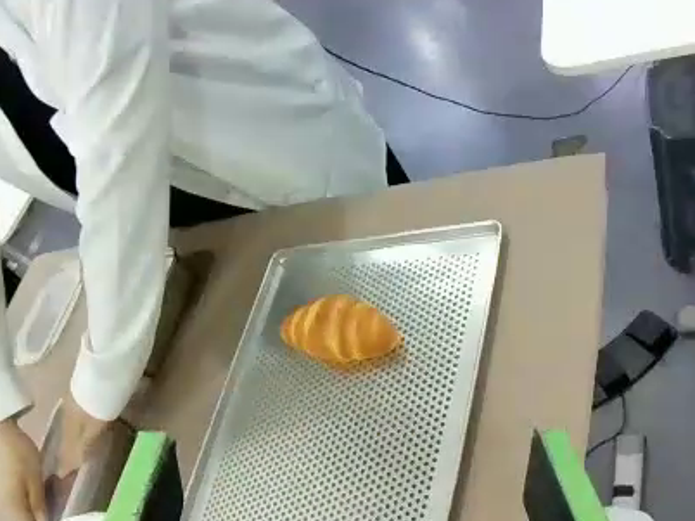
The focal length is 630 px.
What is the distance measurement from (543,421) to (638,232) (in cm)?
122.7

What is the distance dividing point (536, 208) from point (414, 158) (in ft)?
5.304

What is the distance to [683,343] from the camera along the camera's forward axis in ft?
4.191

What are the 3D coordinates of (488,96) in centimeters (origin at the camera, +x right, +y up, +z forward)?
(50.5, 59.1, 216.6)

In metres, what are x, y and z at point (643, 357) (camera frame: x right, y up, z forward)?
(0.676, -0.220, 1.311)

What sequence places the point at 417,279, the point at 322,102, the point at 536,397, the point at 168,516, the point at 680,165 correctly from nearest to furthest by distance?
the point at 168,516 → the point at 536,397 → the point at 417,279 → the point at 322,102 → the point at 680,165

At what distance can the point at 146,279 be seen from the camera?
0.617 meters

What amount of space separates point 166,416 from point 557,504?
2.281 feet

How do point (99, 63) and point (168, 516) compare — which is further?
point (99, 63)

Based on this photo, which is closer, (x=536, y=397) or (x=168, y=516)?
(x=168, y=516)

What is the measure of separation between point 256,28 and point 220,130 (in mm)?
130

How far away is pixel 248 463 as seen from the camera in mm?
625

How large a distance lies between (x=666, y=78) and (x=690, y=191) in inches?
9.89

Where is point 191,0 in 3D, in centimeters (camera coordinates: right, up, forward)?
(-17.0, 28.2, 62.9)

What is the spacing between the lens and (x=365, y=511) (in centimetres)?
52.0

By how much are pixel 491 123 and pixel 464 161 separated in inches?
7.10

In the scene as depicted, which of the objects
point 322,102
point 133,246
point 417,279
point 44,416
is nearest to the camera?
point 133,246

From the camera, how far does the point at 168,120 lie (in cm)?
60.3

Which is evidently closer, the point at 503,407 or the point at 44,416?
the point at 503,407

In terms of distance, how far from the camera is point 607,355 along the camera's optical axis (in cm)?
136.7

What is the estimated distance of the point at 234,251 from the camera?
2.799ft

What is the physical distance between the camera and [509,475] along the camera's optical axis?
0.471 metres

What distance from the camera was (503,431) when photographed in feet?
1.626
